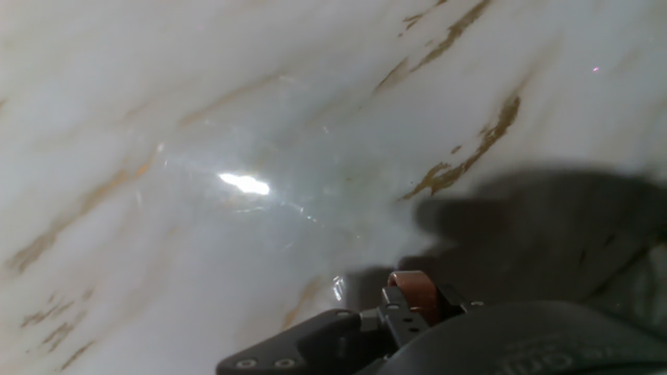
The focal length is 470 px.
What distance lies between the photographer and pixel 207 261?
1.081 ft

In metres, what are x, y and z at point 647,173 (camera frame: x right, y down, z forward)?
(0.226, -0.012, 0.348)

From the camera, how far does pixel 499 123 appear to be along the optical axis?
0.34 meters

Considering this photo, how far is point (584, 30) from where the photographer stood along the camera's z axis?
1.135 ft

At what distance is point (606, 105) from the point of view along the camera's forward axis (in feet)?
1.14

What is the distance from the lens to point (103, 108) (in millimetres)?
328

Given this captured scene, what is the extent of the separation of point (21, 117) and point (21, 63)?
0.04 m

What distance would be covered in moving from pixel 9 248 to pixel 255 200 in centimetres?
17.0

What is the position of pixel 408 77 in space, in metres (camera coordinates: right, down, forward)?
(0.049, -0.080, 0.339)

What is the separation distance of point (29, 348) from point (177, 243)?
4.83 inches

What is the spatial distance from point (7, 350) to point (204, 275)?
0.469 feet

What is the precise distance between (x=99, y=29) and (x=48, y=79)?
49 mm

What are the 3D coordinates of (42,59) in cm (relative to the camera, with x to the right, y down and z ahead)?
(-20.5, -8.9, 32.6)

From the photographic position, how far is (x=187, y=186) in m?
0.33

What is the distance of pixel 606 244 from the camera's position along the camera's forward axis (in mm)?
346

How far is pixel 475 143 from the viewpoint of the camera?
340 mm

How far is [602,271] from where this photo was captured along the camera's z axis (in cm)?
34.5

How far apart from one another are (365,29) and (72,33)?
0.20m
